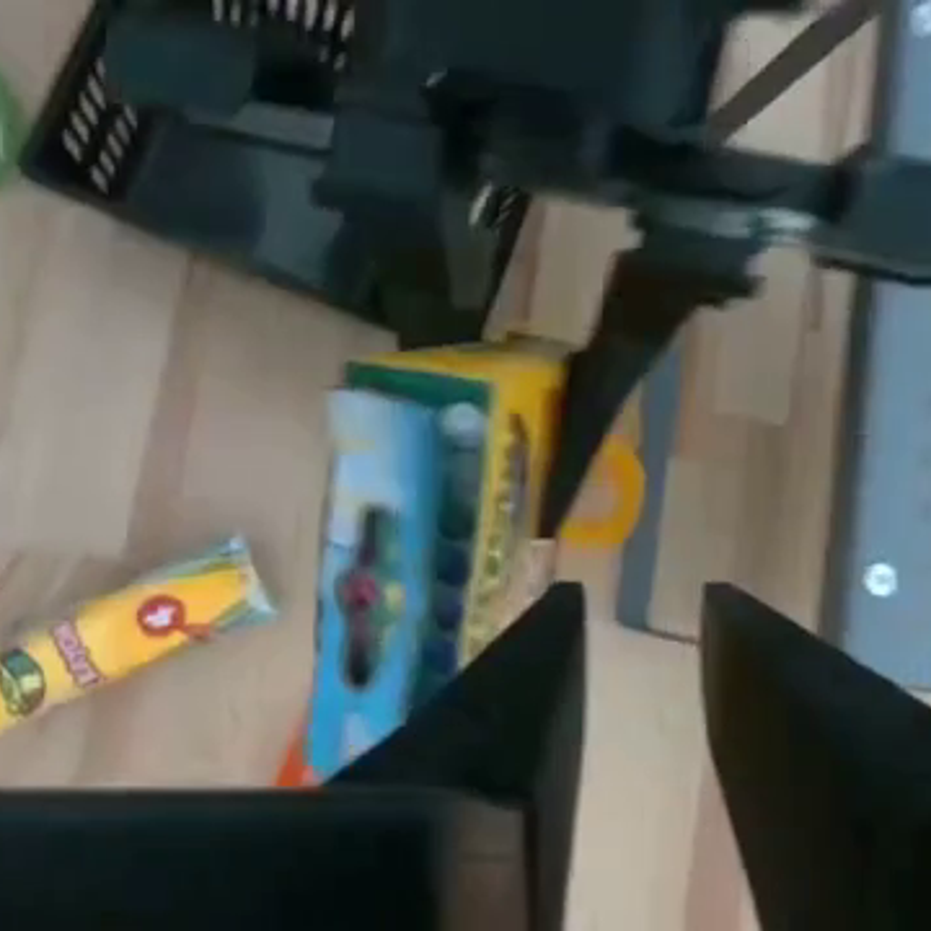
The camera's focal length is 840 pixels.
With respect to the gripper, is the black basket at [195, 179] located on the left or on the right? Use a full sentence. The lateral correction needed for the black basket at [195, 179] is to the left.
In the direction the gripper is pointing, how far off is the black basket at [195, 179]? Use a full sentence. Along the gripper's pointing direction, the black basket at [195, 179] lies ahead of the fingertips by 25.1 cm.
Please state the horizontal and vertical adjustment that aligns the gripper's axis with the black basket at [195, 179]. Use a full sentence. Aligning the claw with the black basket at [195, 179] in gripper coordinates takes 16.0 cm to the left and 4.7 cm up.
